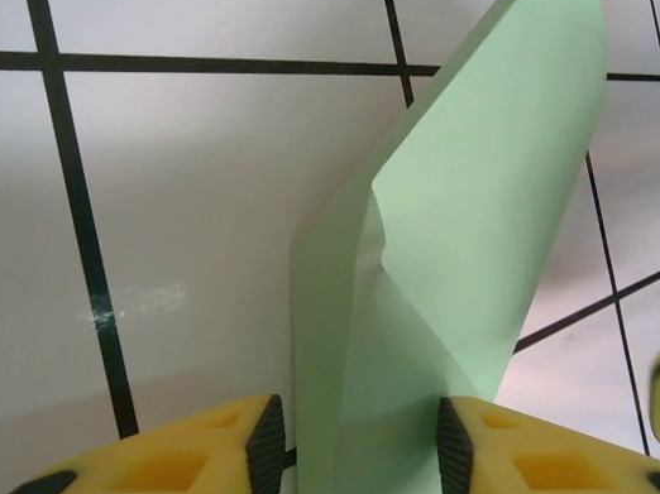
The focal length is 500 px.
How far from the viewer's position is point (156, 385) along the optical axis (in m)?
0.111

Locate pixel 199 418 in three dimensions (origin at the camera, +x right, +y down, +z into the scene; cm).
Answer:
(-2.1, 2.8, 8.2)

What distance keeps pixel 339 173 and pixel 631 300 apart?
164mm

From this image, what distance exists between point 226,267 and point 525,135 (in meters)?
0.075

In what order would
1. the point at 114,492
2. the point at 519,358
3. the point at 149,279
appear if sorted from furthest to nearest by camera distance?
1. the point at 519,358
2. the point at 149,279
3. the point at 114,492

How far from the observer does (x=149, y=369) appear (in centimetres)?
11.1

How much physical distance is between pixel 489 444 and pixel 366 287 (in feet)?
0.106

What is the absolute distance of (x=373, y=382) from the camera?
0.092m

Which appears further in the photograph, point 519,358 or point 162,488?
point 519,358

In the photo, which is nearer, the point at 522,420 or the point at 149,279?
the point at 522,420

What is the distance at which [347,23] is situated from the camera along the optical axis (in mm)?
149

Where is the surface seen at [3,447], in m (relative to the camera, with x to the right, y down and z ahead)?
(-0.061, 0.037, 0.096)

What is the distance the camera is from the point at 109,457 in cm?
7.0

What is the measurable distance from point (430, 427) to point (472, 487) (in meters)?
0.029

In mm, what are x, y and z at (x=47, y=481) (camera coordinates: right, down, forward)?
(-36, 30, 65)

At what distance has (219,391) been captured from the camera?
11.8 cm

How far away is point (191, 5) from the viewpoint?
0.123 metres

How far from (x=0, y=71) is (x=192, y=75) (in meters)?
0.039

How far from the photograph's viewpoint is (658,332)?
9.16 inches

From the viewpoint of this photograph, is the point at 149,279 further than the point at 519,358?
No

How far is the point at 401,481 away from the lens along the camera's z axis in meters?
0.101

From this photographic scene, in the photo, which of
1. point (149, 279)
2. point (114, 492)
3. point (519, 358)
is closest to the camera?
point (114, 492)

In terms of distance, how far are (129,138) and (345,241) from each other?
56mm
